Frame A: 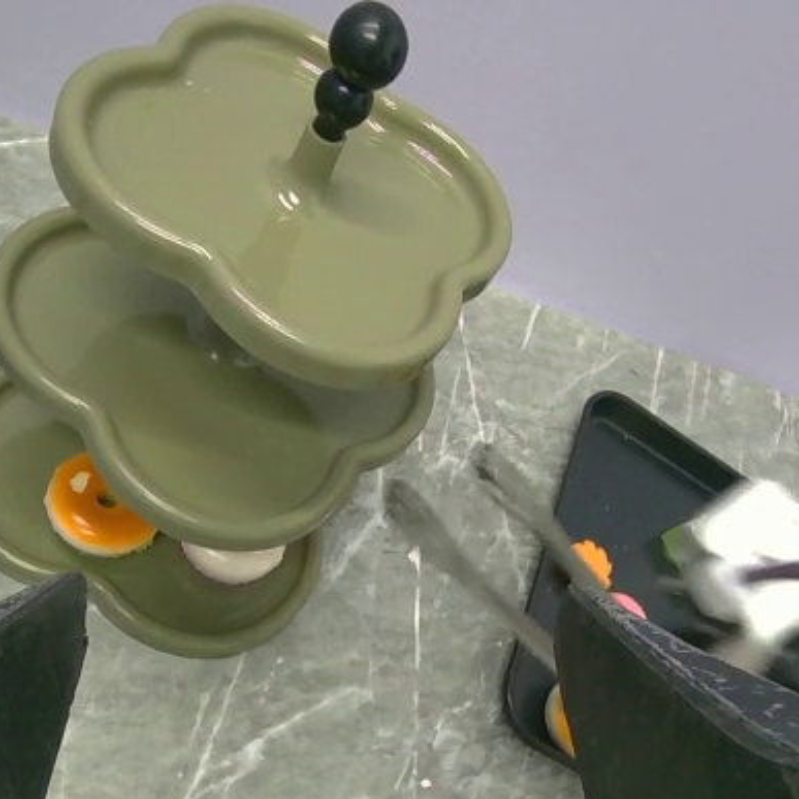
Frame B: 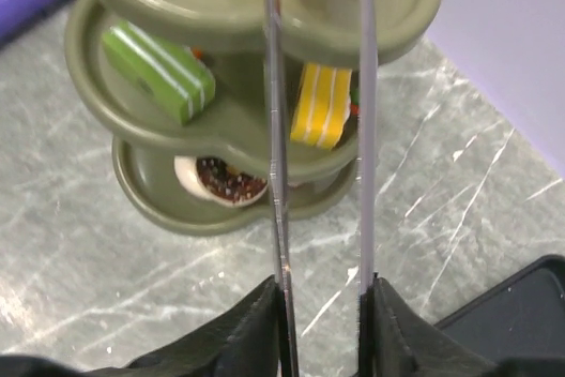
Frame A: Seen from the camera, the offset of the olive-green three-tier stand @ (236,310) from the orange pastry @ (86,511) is 4.6 in right, 2.9 in up and 7.5 in back.
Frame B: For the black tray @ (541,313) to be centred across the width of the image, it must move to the left.
